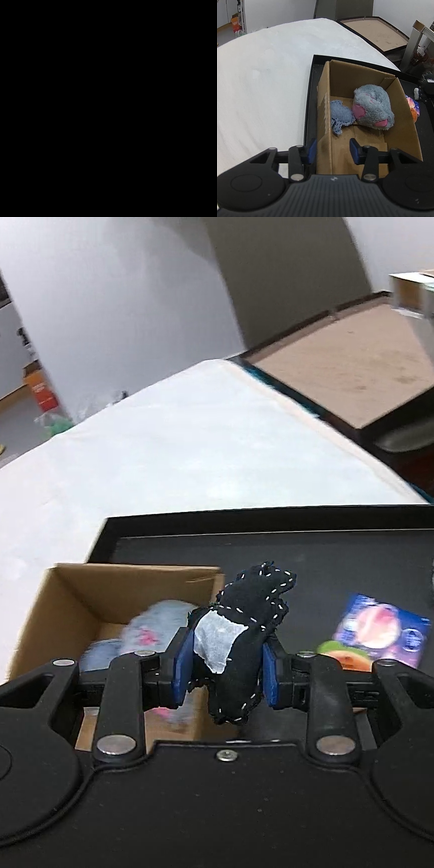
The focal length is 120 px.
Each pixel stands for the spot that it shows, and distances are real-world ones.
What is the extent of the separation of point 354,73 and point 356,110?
0.073 metres

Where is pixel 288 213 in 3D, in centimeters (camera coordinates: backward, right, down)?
(-3.4, -1.5, 4.1)

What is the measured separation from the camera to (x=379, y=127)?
8.71 inches

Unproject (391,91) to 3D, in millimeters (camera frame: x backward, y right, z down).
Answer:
(-242, 143, -36)

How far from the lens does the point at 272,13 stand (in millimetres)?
1031

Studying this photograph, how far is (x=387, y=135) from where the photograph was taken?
242 mm

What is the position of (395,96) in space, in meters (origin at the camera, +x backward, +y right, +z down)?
(-0.229, 0.144, -0.026)

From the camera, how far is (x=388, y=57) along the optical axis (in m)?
0.513

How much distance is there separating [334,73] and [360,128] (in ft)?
0.417

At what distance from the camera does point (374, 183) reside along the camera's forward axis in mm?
53

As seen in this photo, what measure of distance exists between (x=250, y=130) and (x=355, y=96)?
224 mm

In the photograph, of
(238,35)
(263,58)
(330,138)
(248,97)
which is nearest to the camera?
(330,138)

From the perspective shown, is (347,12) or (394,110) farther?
(347,12)

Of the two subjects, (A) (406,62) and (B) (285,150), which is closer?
(B) (285,150)

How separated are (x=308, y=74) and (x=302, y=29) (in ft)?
1.069

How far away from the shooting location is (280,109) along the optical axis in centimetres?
25.9

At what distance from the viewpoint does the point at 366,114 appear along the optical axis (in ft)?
0.711

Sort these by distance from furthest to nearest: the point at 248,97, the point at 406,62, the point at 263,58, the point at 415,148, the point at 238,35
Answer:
the point at 238,35
the point at 406,62
the point at 263,58
the point at 248,97
the point at 415,148

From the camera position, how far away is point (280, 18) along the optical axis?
1155mm

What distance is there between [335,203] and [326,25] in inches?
26.54

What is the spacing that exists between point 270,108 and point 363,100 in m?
0.195

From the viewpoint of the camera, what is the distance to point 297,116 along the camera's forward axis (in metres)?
0.257

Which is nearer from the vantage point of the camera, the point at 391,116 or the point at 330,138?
the point at 330,138
